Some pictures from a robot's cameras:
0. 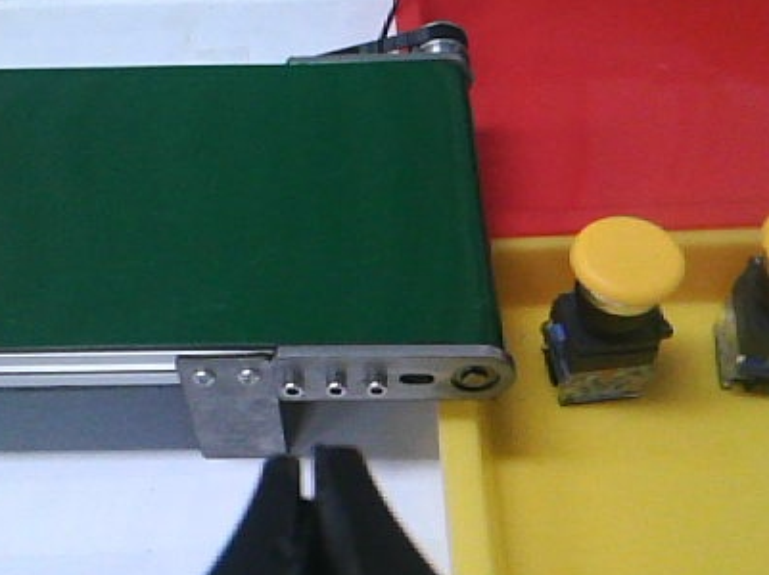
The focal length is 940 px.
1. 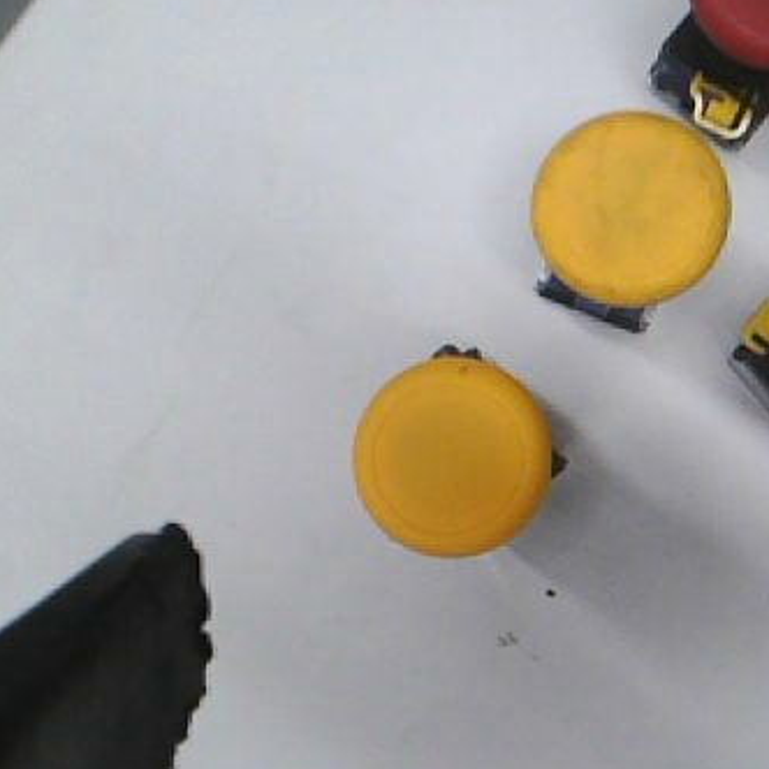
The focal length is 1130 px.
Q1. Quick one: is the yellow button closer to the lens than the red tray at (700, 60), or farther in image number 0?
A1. Closer.

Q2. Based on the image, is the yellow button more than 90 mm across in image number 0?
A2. No.

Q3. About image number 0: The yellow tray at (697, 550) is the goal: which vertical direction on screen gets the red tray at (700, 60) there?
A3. Down.

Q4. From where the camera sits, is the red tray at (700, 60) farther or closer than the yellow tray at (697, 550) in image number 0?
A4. Farther.

